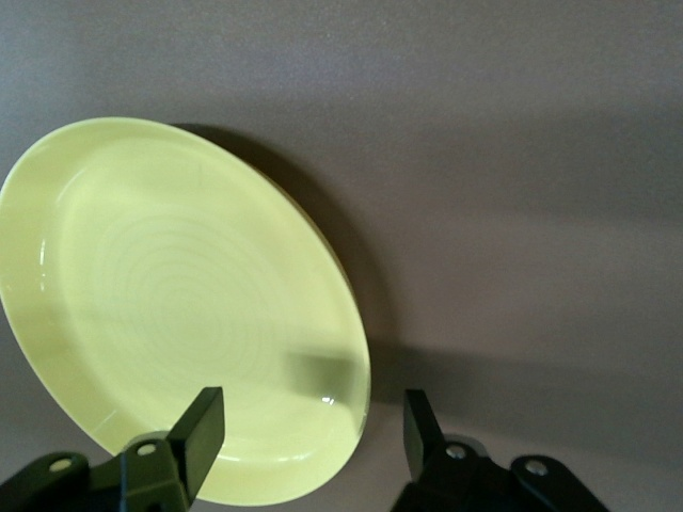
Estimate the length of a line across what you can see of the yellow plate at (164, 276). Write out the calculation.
True size ≈ 17.9 cm
Edge pixels: (25, 153), (340, 467)
Size in the image = √((340 − 25)² + (467 − 153)²) = 445 px
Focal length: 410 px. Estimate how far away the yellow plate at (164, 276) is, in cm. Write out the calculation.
Depth = focal length × true size ÷ size in the image = 410 × 17.9 ÷ 445 = 16.5 cm
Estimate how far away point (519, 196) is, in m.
0.130
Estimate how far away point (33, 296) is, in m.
0.196
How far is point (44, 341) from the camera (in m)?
0.202
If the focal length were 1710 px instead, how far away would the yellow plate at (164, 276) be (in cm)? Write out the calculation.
Depth = focal length × true size ÷ size in the image = 1710 × 17.9 ÷ 445 = 68.8 cm
